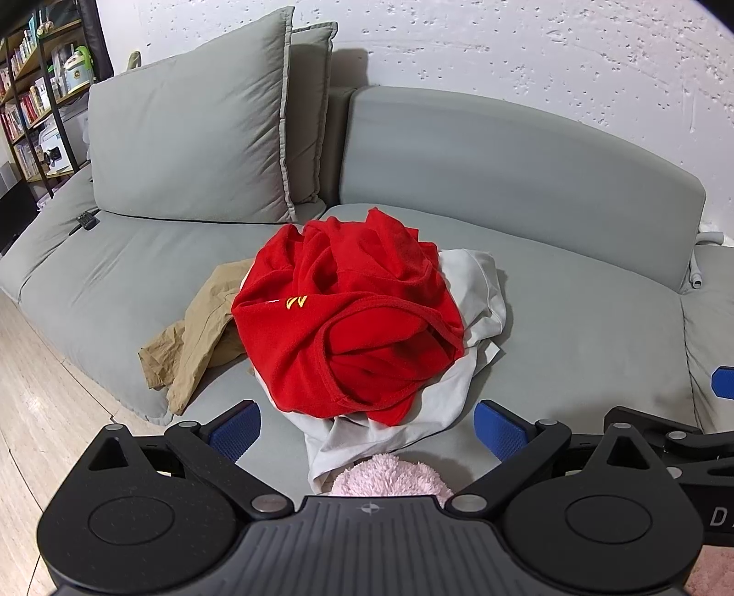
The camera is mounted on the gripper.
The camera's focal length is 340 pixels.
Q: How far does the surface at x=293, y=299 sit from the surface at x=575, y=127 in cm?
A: 71.0 centimeters.
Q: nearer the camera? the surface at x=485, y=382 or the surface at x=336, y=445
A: The surface at x=336, y=445.
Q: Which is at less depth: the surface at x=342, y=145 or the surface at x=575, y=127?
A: The surface at x=575, y=127.
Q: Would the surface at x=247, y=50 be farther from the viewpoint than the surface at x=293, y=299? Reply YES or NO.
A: YES.
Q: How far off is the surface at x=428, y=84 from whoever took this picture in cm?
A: 69.3 centimeters.
